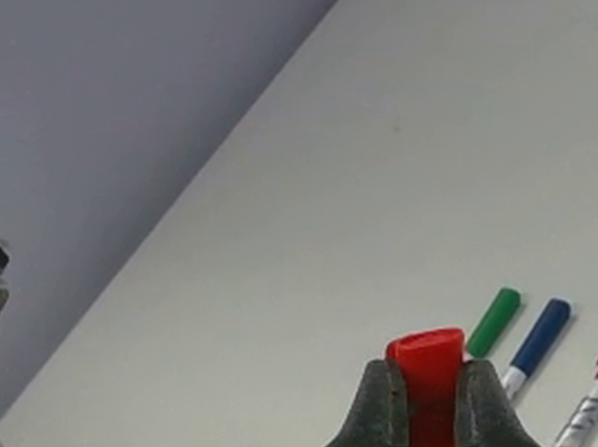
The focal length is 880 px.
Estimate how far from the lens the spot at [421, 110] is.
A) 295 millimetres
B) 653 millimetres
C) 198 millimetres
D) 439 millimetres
B
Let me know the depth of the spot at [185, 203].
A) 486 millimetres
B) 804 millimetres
B
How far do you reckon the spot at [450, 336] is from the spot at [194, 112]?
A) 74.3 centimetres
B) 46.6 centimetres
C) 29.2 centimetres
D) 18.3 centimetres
A
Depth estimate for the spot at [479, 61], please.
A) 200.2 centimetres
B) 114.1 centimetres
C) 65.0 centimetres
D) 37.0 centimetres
C
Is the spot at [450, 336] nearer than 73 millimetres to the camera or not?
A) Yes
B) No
B
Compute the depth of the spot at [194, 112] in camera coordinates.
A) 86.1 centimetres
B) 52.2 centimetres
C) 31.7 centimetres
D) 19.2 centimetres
A
